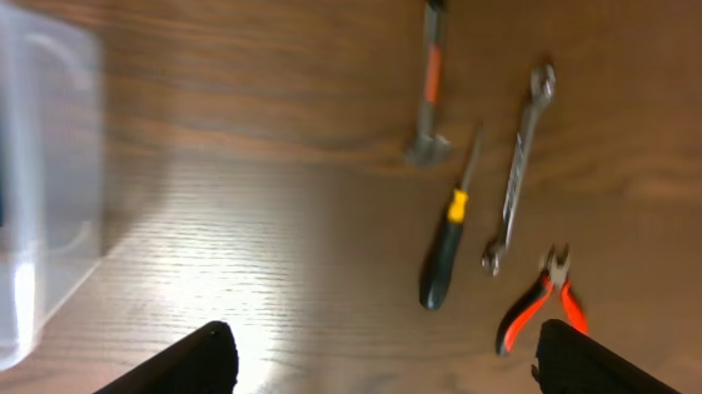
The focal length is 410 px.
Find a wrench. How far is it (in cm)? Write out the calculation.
Pixel: (542, 75)
Opposite edges: (492, 275), (547, 64)
Size in pixels = √((547 - 492)² + (275 - 64)²) = 218 px
True size ≈ 17.3 cm
Distance = focal length · true size / size in pixels = 410 · 17.3 / 218 = 32.5 cm
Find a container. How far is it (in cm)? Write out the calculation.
Pixel: (41, 125)
Opposite edges: (42, 16), (42, 328)
Size in pixels = 328 - 16 = 312 px
True size ≈ 22.1 cm
Distance = focal length · true size / size in pixels = 410 · 22.1 / 312 = 29.0 cm
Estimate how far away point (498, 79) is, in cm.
30.1
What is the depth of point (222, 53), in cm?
26.9
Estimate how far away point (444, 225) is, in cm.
31.5
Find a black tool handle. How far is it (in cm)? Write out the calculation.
Pixel: (437, 270)
Opposite edges: (428, 309), (449, 220)
Size in pixels = √((449 - 428)² + (309 - 220)²) = 91 px
True size ≈ 7.5 cm
Distance = focal length · true size / size in pixels = 410 · 7.5 / 91 = 33.8 cm
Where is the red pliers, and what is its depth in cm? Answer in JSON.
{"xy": [553, 277], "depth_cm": 34.9}
